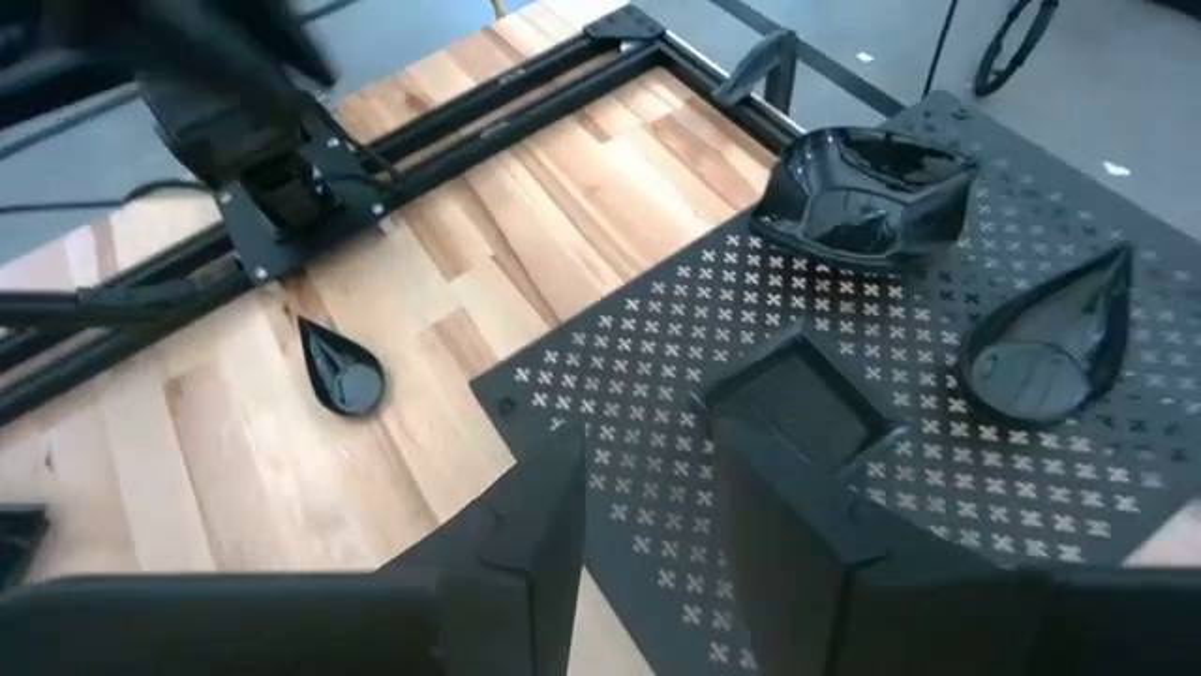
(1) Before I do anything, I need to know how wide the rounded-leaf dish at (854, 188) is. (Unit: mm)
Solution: The rounded-leaf dish at (854, 188): about 88mm.
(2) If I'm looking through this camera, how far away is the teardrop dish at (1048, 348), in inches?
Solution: Around 10in.
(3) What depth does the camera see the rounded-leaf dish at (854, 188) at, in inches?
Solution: 12in from the camera.
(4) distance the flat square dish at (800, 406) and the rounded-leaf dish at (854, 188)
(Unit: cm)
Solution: Roughly 12cm in a straight line.
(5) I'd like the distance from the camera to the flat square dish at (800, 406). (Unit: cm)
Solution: 25cm from the camera.
